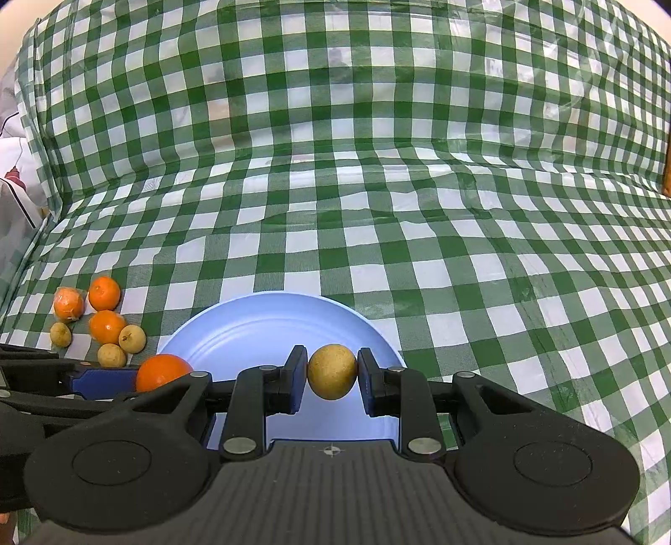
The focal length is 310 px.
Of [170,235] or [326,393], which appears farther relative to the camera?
[170,235]

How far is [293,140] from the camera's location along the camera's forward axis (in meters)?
0.45

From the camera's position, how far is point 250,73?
0.37m

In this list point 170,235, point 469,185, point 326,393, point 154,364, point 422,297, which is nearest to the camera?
point 326,393

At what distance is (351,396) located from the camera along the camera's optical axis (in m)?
0.22

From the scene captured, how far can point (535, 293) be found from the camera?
27.0 cm

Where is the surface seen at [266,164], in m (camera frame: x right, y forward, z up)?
(-0.096, 0.428, 0.168)

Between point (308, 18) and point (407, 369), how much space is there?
1.532 ft

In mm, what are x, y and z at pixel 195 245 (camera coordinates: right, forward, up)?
(-154, 327, 39)

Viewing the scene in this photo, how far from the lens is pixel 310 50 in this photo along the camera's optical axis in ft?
1.18

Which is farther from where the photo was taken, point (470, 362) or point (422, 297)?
point (422, 297)

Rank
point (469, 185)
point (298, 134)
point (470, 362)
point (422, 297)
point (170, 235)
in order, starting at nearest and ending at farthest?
point (470, 362) < point (422, 297) < point (170, 235) < point (469, 185) < point (298, 134)

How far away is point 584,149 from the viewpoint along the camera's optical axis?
1.396 ft

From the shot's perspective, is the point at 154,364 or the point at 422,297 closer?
the point at 154,364

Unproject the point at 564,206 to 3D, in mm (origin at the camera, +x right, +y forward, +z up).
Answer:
(354, 373, 113)

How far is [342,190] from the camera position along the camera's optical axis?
38.3 cm

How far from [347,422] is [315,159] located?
353 mm

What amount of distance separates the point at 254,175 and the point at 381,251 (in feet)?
0.71

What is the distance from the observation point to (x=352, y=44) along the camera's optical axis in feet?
1.17

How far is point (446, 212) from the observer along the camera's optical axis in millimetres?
353

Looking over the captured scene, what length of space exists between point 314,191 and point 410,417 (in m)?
0.35

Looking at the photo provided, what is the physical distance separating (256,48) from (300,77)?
0.08m

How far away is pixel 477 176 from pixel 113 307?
18.75 inches
